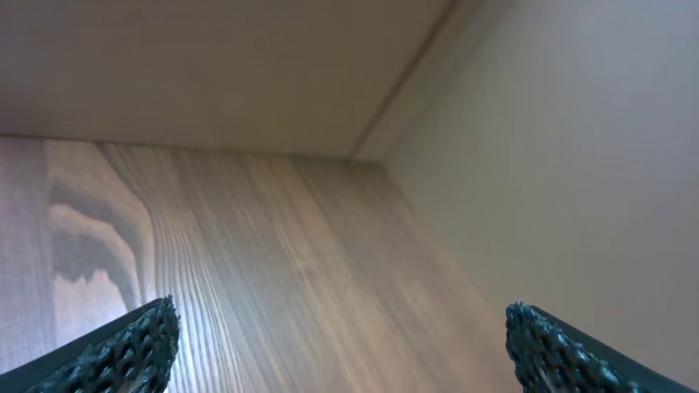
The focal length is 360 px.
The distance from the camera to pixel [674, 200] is 19.1 inches.
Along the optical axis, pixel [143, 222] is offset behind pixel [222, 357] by 2.5 inches.
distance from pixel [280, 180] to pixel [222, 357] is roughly 13.0 inches
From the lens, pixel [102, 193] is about 17.3 inches away.
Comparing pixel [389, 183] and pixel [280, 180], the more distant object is pixel [389, 183].
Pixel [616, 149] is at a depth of 20.8 inches.
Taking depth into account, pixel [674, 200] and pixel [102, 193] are 29.9 inches apart.
